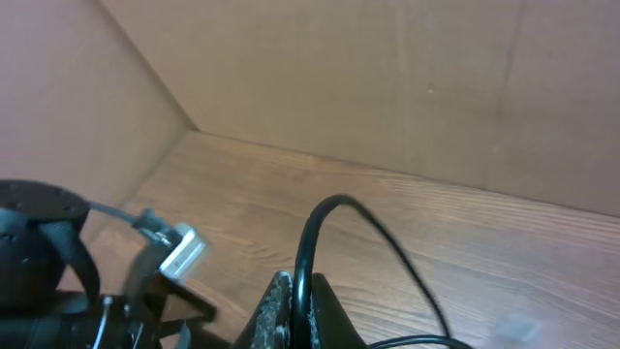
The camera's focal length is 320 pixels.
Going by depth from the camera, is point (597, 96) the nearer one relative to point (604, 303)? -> Yep.
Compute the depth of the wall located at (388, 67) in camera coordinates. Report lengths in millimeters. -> Around 480 mm.
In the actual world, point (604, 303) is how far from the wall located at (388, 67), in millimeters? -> Best guess: 449 mm.
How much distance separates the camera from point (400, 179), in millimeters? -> Around 663 mm.
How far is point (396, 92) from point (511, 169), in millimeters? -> About 231 mm, straight-line.
